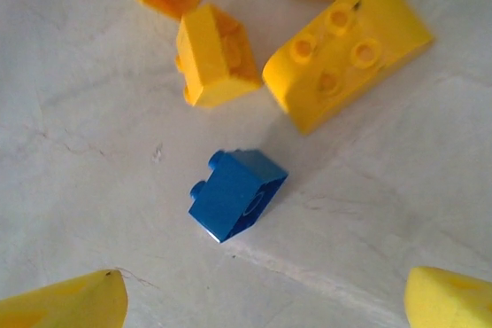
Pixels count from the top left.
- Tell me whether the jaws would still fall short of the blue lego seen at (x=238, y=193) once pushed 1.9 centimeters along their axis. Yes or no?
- yes
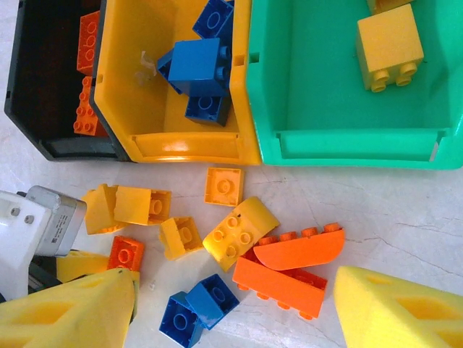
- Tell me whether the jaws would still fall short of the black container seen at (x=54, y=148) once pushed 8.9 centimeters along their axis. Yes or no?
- yes
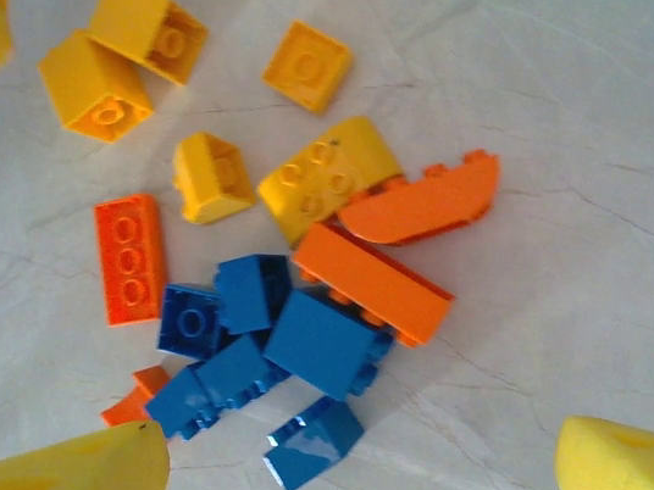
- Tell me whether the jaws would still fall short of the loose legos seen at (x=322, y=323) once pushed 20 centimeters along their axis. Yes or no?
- no
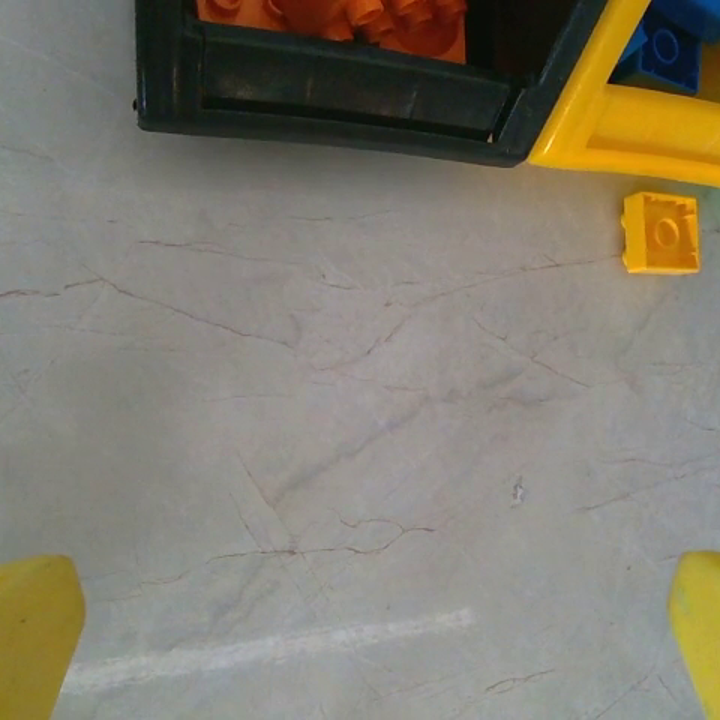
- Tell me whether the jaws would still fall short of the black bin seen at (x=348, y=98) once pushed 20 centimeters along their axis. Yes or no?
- no
